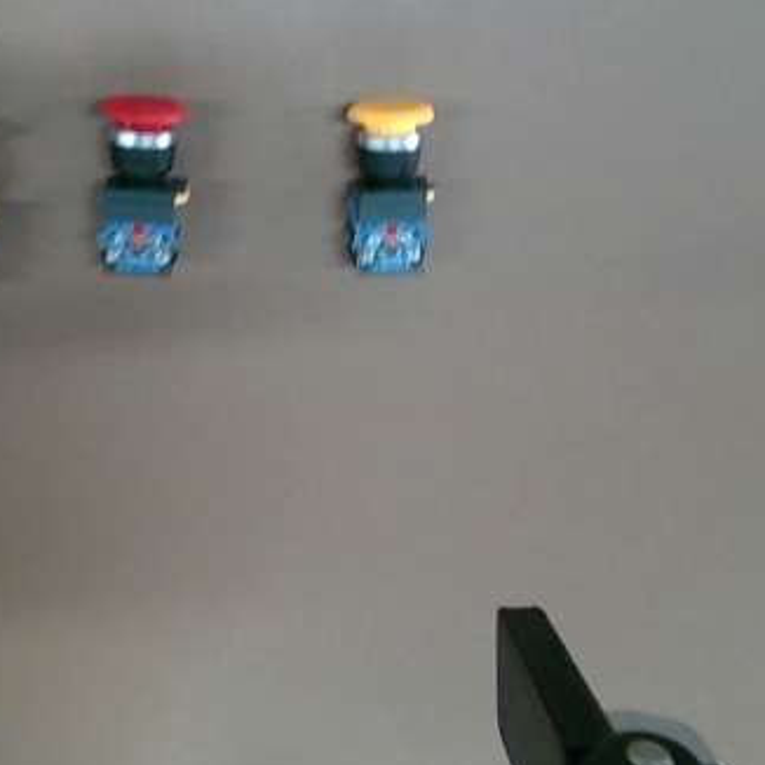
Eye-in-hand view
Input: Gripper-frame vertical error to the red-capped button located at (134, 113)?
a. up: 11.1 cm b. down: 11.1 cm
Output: a
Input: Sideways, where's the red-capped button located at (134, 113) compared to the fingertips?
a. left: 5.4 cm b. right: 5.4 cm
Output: a
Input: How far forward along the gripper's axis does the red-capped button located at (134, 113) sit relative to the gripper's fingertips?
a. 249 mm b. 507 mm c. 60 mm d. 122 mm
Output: a
